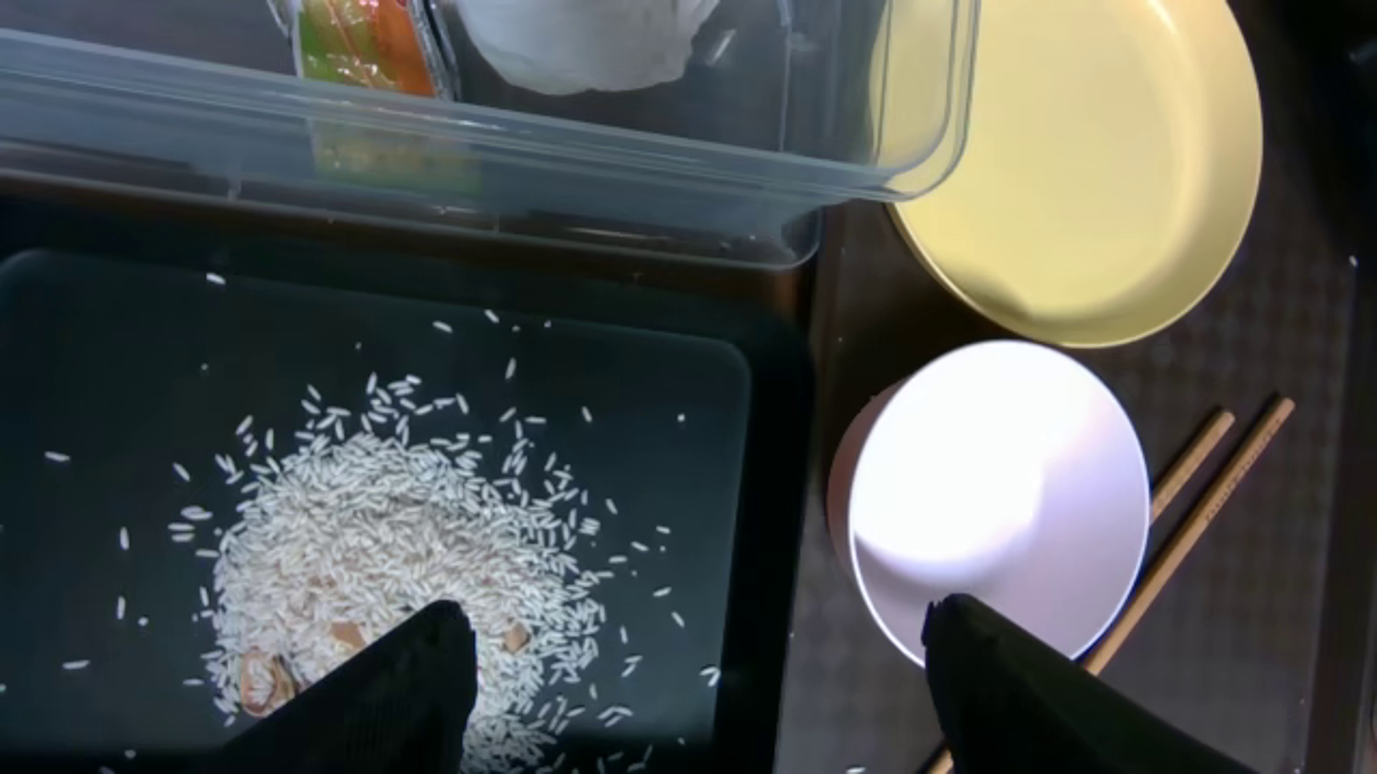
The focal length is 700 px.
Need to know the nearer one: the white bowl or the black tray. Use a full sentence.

Of the white bowl and the black tray, the one in front from the camera's view is the black tray.

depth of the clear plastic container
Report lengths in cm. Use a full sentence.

The range from the camera to the clear plastic container is 27.3cm.

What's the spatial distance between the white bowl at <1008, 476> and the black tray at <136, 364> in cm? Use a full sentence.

The segment joining the white bowl at <1008, 476> and the black tray at <136, 364> has a length of 31.7cm.

